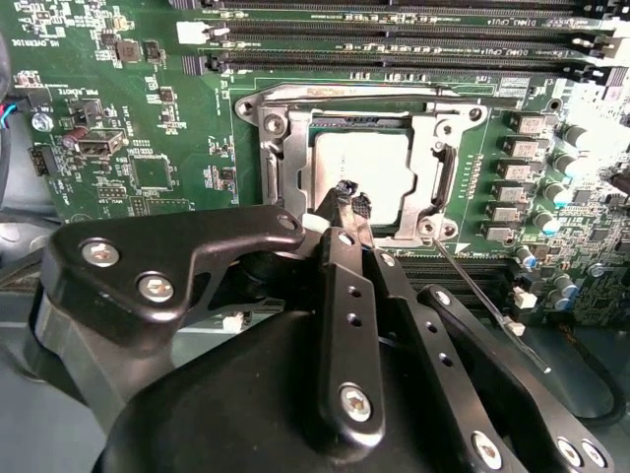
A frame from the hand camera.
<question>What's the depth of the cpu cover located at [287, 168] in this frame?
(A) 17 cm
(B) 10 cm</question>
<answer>A</answer>
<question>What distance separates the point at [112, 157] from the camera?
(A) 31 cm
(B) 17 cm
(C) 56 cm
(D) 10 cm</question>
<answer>B</answer>
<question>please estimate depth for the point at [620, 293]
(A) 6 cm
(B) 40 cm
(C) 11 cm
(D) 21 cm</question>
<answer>D</answer>
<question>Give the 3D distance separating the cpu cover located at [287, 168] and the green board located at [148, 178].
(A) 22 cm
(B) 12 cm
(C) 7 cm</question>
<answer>C</answer>
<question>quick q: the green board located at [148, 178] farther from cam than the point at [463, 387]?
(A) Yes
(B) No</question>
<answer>A</answer>
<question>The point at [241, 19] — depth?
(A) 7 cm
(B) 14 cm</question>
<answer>B</answer>
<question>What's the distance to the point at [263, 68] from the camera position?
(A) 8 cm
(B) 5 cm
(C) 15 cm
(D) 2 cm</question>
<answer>C</answer>
